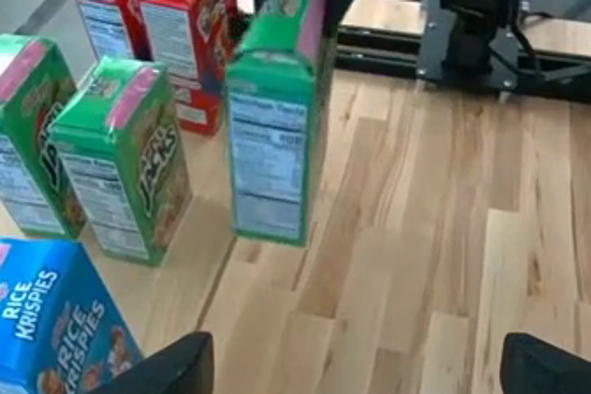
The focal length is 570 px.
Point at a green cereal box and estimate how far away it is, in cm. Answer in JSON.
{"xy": [6, 99], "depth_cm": 32.7}
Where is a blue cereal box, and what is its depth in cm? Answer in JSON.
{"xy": [41, 345], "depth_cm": 23.8}
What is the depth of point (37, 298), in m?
0.244
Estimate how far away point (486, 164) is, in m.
0.664
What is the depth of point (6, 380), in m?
0.227
